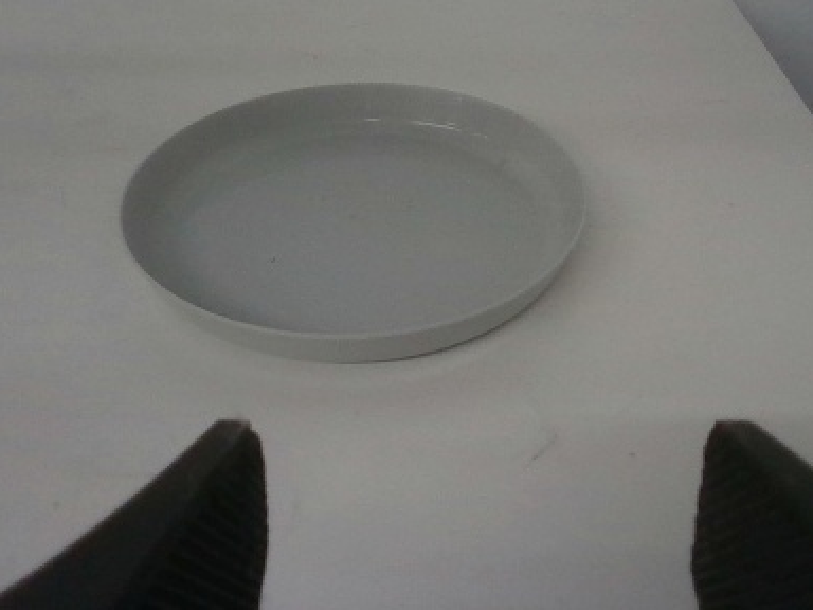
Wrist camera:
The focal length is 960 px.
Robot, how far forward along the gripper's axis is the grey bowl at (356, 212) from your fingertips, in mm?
Measured along the approach axis, the fingertips are short of the grey bowl at (356, 212) by 287 millimetres.
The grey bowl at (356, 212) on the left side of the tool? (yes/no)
yes
